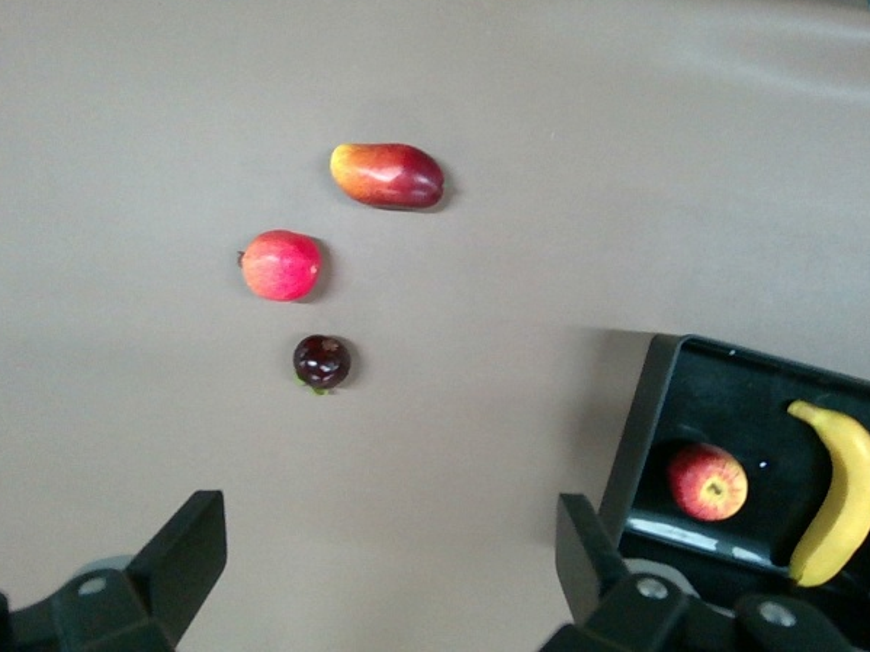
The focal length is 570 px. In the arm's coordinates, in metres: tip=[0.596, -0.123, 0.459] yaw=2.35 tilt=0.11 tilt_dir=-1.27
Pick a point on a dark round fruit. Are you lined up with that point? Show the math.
Dark round fruit: pixel (323, 357)
Spot straight below the gripper: (456, 349)
Offset right in the picture ≈ -0.137 m
Offset up in the picture ≈ -0.004 m
Picture right, in the arm's axes = (cos(yaw), sin(yaw)) = (cos(2.35), sin(2.35)) = (-0.703, 0.711)
Picture up, in the arm's axes = (-sin(yaw), cos(yaw)) = (-0.711, -0.703)
Move = offset right * picture right + offset up * picture up = -0.137 * (-0.703, 0.711) + (-0.004) * (-0.711, -0.703) = (0.099, -0.095) m
Target = tip + move = (0.596, -0.123) + (0.099, -0.095) = (0.695, -0.218) m
Length of the move = sqrt(0.099^2 + (-0.095)^2) = 0.137 m
Lined up (within 0.02 m)? 0.137 >= 0.02, so no
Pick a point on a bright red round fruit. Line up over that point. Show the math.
Bright red round fruit: pixel (281, 263)
Spot straight below the gripper: (456, 349)
Offset right in the picture ≈ -0.173 m
Offset up in the picture ≈ 0.095 m
Picture right, in the arm's axes = (cos(yaw), sin(yaw)) = (cos(2.35), sin(2.35)) = (-0.703, 0.711)
Picture up, in the arm's axes = (-sin(yaw), cos(yaw)) = (-0.711, -0.703)
Move = offset right * picture right + offset up * picture up = -0.173 * (-0.703, 0.711) + 0.095 * (-0.711, -0.703) = (0.054, -0.190) m
Target = tip + move = (0.596, -0.123) + (0.054, -0.190) = (0.650, -0.313) m
Length of the move = sqrt(0.054^2 + (-0.190)^2) = 0.198 m
Lined up before the move (within 0.02 m)? 0.198 >= 0.02, so no
